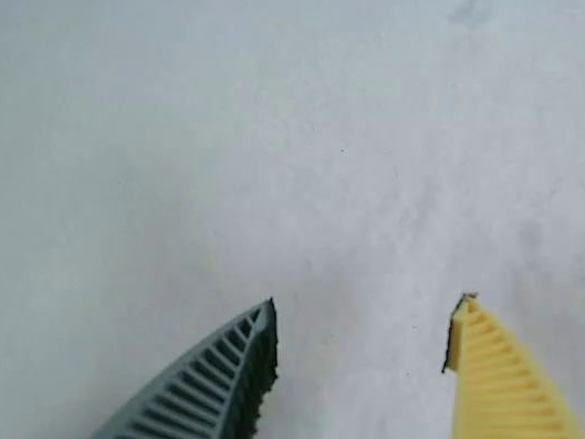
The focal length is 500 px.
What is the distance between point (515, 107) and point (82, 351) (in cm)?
20.8

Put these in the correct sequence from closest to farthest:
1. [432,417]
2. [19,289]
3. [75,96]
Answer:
1. [432,417]
2. [19,289]
3. [75,96]

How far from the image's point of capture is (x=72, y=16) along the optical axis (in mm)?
288

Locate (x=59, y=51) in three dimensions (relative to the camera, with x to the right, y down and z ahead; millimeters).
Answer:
(-126, -91, 274)

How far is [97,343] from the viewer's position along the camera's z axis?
19.1cm

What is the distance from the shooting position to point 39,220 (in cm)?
22.1

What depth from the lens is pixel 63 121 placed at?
0.249m

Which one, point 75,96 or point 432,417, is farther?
point 75,96

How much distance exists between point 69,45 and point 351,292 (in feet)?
0.679

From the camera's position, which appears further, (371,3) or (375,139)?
(371,3)

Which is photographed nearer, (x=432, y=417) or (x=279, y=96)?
(x=432, y=417)

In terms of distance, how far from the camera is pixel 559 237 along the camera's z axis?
19.2cm

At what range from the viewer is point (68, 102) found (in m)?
0.255

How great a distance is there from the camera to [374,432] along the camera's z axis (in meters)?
0.165

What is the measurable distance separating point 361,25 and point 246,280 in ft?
0.493

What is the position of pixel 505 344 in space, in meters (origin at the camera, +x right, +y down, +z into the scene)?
(0.046, 0.027, 0.106)

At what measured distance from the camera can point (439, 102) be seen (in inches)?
9.06

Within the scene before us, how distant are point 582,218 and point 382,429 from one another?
0.372 feet

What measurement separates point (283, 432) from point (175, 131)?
0.470 feet

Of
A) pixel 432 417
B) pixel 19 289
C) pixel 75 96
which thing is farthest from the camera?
pixel 75 96

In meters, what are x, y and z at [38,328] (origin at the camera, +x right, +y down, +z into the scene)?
(-0.098, 0.042, 0.196)

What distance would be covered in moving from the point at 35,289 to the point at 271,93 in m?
0.135

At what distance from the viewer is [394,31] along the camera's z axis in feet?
0.840
